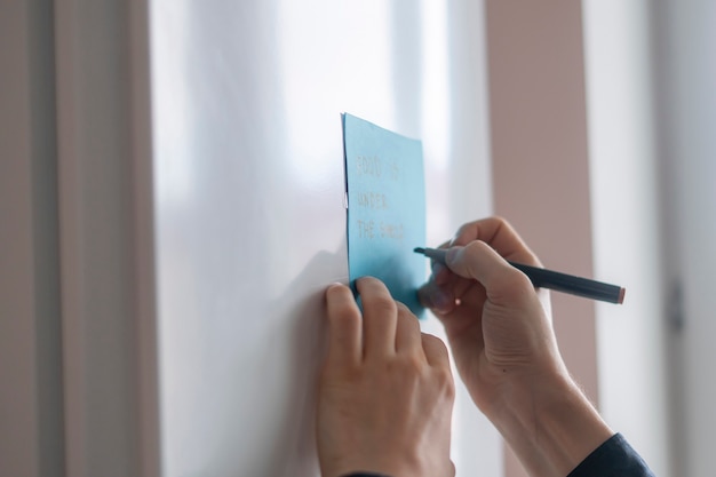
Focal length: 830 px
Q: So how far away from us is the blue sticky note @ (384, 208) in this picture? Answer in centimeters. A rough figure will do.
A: 45 cm
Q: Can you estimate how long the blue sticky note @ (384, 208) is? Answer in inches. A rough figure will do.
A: 4 in
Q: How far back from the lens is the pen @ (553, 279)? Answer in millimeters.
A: 490 mm
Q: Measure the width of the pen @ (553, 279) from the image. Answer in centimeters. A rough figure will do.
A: 1 cm
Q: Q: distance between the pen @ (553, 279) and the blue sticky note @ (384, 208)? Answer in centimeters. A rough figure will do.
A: 11 cm
